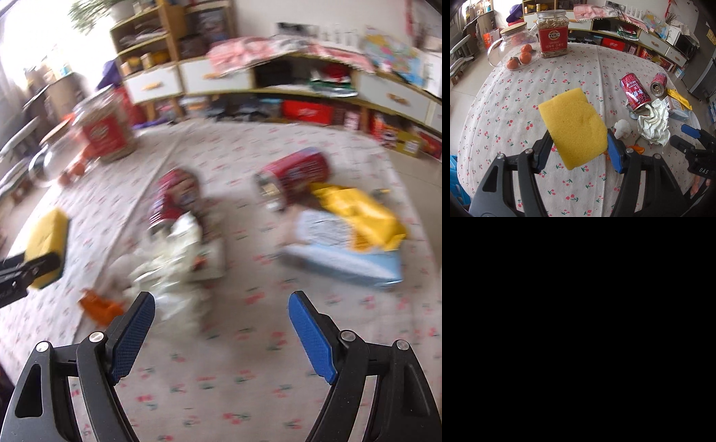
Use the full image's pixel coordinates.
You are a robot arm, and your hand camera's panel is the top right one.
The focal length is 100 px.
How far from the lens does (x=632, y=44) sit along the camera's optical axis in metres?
1.00

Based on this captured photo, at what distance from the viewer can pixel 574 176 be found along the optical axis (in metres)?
0.13

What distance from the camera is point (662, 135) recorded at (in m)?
0.14

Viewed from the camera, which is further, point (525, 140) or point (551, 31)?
point (551, 31)

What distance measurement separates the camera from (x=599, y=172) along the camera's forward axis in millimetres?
136

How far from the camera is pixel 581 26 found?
0.85m

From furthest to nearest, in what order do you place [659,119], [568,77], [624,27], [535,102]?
[624,27]
[568,77]
[535,102]
[659,119]

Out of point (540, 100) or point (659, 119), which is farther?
point (540, 100)

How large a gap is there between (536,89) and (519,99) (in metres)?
0.05

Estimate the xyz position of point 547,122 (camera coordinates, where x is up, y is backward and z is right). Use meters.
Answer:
(-0.018, -0.105, -0.034)

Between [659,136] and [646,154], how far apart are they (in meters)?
0.05

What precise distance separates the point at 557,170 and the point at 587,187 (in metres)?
0.06

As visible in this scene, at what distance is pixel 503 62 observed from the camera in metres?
0.23

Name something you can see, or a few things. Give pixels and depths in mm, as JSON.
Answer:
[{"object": "yellow sponge", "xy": [574, 127], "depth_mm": 105}]

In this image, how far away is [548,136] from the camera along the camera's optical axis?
95mm

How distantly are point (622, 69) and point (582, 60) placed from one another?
131 mm

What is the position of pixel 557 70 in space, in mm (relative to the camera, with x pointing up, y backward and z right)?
(90, -255, -56)

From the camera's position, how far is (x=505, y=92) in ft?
0.67
